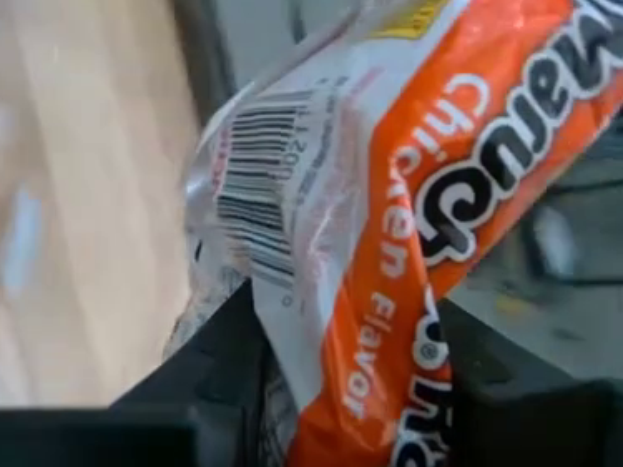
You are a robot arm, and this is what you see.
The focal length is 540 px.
pixel (80,401) → the orange Maruchan packet near (470,163) length:
235 millimetres.
nearest to cam (pixel (467,125)|pixel (80,401)):
Pixel (467,125).
estimated depth of the orange Maruchan packet near (470,163):
73 millimetres.
pixel (37,343) depth:
234 millimetres.
pixel (308,82) distance from lens:
85 millimetres.
pixel (371,368) ↔ pixel (467,125) distance:
34 millimetres.
far object pixel (399,311) vs pixel (577,283):
Pixel (577,283).
